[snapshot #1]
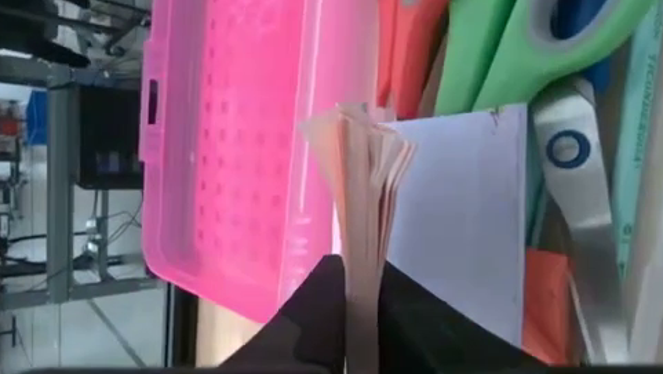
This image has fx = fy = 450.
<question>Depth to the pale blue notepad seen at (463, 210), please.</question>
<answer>128 mm</answer>
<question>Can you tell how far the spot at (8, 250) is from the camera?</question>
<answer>2252 mm</answer>
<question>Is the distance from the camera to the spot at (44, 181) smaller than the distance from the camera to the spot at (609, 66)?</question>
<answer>no</answer>
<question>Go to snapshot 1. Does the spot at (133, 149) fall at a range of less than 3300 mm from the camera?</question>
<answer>yes</answer>
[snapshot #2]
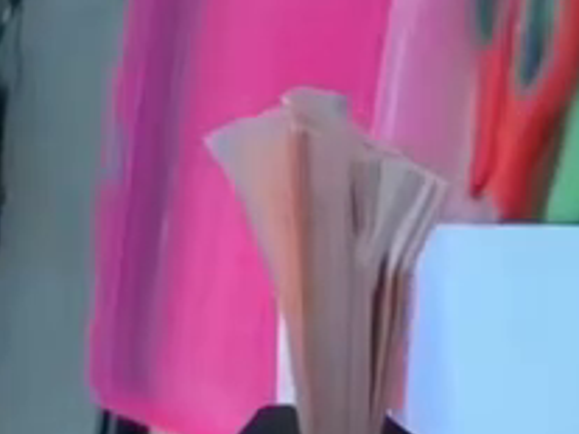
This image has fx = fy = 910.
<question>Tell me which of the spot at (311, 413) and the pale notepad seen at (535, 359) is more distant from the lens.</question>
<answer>the pale notepad seen at (535, 359)</answer>
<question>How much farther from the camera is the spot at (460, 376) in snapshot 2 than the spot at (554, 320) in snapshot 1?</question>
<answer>137 mm</answer>
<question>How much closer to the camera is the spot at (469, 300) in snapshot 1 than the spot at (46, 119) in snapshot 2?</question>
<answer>2192 mm</answer>
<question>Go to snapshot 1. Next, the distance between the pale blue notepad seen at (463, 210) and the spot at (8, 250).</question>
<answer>2759 mm</answer>
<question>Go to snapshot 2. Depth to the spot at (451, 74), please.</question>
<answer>308 mm</answer>
